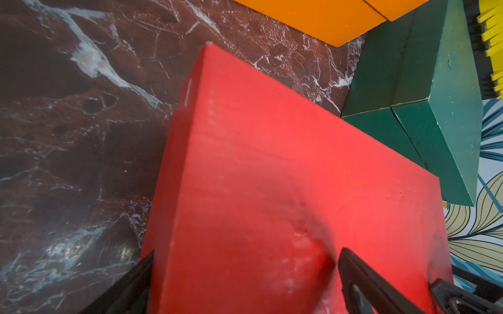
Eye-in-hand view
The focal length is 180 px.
Which of the red shoebox at <280, 188> or the green shoebox at <414, 99> would come nearer the other if slid rightward in the camera's view?
the red shoebox
Split the photo with one vertical cut so the red shoebox at <280, 188> and the green shoebox at <414, 99> land in different parts: is the green shoebox at <414, 99> in the left or right part?
right
With equal real widths, which would appear wider in the image: the green shoebox at <414, 99> or the red shoebox at <280, 188>?
the red shoebox
